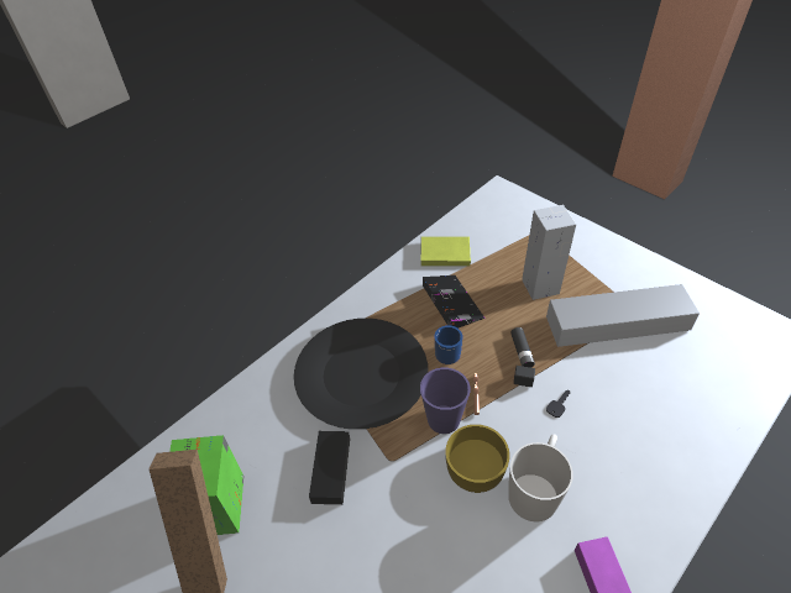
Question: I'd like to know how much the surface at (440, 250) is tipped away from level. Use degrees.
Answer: 0°

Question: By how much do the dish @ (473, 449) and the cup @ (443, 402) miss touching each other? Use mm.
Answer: 12 mm

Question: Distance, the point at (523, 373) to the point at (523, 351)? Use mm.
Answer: 47 mm

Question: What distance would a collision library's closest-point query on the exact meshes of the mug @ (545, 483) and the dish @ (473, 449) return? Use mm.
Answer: 8 mm

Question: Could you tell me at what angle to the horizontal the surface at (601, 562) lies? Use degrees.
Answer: 0°

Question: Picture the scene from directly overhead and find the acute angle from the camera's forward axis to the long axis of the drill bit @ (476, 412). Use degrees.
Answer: 7°

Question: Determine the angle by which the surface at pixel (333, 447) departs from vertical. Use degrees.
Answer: 90°

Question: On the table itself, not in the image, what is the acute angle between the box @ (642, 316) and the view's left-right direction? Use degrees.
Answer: 7°

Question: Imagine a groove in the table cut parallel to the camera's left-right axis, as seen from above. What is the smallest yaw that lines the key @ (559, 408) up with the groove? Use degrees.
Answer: 51°

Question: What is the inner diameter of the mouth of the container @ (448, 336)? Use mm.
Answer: 38 mm

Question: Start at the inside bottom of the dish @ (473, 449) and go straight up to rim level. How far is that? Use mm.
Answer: 34 mm

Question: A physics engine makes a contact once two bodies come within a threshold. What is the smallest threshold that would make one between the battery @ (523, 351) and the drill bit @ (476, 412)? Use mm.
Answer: 70 mm

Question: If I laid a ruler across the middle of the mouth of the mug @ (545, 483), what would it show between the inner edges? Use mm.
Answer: 73 mm

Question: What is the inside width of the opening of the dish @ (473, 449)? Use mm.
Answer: 81 mm

